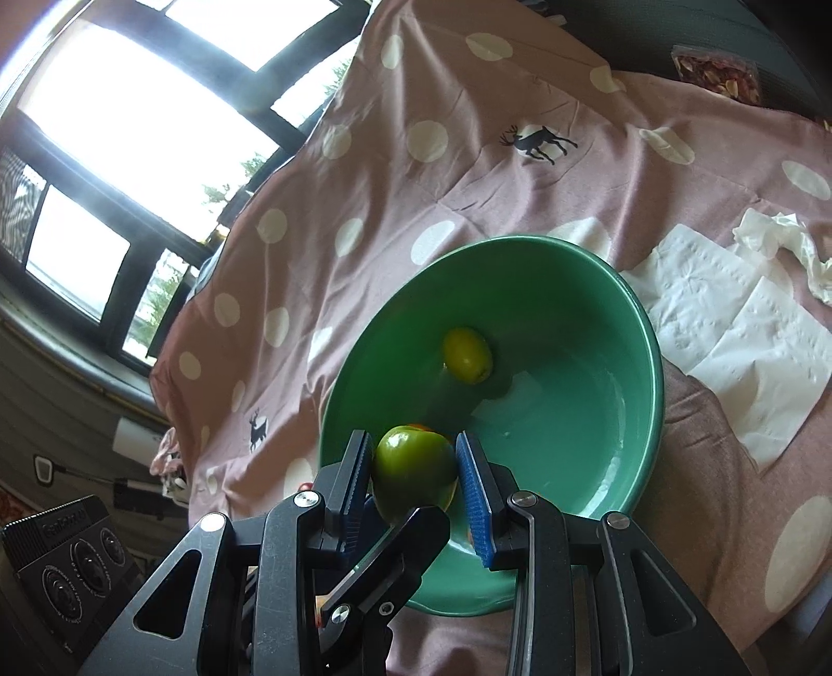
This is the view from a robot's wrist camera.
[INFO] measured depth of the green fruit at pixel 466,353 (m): 0.225
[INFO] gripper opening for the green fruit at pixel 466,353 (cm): 3.5
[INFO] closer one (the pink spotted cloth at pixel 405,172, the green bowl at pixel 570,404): green bowl
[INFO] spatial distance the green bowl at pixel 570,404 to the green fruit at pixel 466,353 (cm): 8.1
